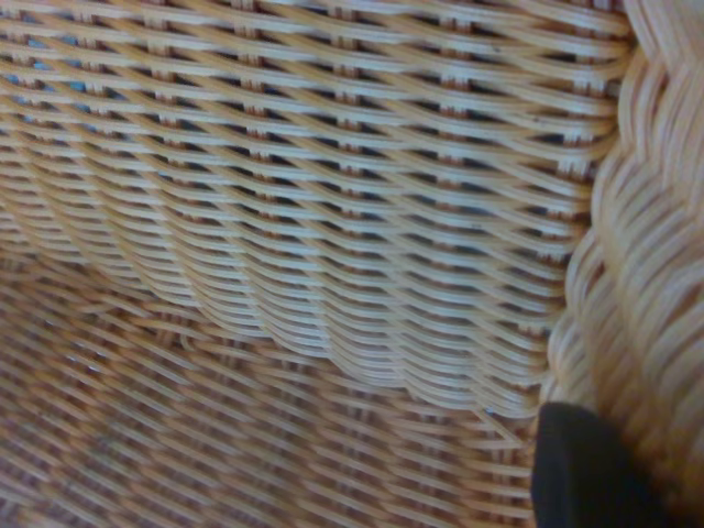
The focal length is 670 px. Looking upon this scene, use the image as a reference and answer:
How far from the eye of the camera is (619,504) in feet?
0.289

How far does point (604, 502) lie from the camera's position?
0.089 m

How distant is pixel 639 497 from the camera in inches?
3.55

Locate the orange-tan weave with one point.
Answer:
(275, 221)

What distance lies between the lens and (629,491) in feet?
0.301
